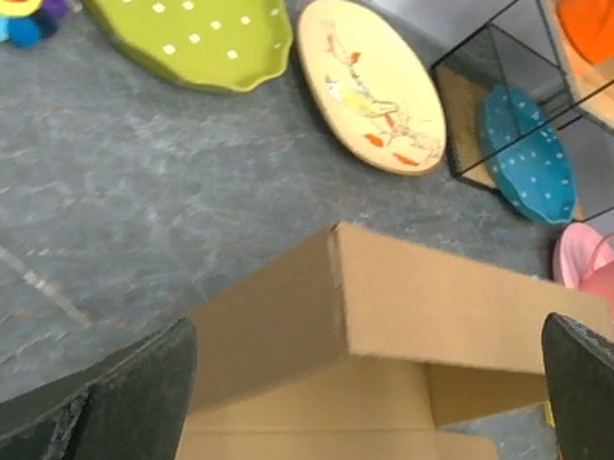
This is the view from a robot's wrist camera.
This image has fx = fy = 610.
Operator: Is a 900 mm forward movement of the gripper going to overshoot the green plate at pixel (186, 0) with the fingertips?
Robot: Yep.
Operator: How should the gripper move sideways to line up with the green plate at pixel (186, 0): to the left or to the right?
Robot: Left.
